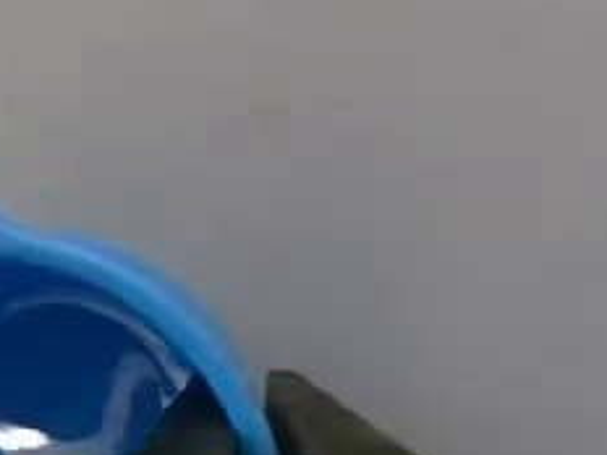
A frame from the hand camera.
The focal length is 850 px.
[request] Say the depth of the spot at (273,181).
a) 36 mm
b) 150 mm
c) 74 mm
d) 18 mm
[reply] b
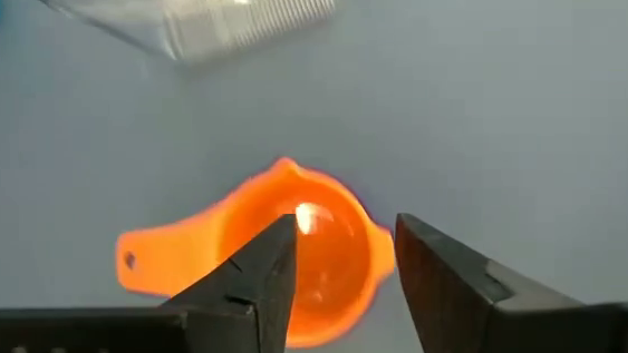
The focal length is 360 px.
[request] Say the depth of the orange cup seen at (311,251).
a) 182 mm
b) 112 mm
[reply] a
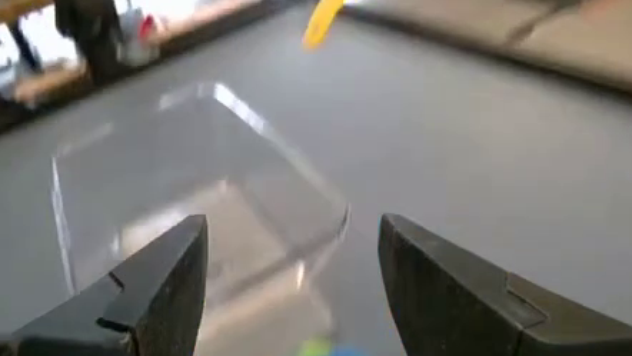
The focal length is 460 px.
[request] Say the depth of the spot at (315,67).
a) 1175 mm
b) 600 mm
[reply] b
